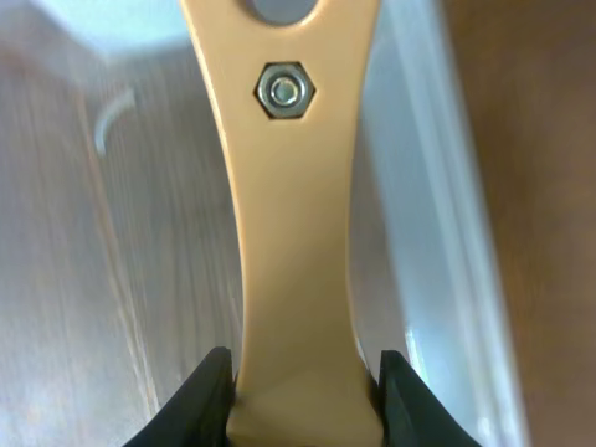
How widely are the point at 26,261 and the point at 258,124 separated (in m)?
0.23

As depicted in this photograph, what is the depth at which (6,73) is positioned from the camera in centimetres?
23.9

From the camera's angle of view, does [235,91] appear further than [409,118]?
No

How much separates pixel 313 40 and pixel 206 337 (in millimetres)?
208

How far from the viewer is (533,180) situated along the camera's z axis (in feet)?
0.77

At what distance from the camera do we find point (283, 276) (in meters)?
0.08

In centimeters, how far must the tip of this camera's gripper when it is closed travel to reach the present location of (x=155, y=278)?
17.0

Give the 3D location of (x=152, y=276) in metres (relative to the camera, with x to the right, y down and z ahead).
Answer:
(-0.087, 0.032, 0.242)

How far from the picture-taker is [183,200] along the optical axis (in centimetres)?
24.0

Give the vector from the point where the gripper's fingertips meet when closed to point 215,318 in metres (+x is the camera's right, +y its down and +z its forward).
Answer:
(-0.050, 0.022, 0.147)

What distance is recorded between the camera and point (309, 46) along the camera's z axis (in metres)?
0.07

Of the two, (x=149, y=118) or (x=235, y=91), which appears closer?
(x=235, y=91)

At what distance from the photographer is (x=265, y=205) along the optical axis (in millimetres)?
82

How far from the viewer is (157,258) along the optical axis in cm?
24.2

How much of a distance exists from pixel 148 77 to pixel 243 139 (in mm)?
190

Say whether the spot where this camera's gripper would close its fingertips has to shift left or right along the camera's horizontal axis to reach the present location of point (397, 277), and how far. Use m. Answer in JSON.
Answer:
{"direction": "right", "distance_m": 0.059}

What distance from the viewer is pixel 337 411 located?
8.4 cm

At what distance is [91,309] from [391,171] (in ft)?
0.65

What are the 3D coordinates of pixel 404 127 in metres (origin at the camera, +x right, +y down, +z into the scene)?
(0.062, -0.056, 0.235)

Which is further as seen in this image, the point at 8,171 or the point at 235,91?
the point at 8,171

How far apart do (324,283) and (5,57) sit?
26.2cm

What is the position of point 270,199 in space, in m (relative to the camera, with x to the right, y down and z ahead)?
(-0.006, -0.005, 0.081)

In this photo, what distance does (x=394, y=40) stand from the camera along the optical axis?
23.3 centimetres

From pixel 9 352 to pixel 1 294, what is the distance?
3.6 centimetres

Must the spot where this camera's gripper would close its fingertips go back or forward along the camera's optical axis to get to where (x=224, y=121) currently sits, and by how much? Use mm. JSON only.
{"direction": "back", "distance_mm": 18}
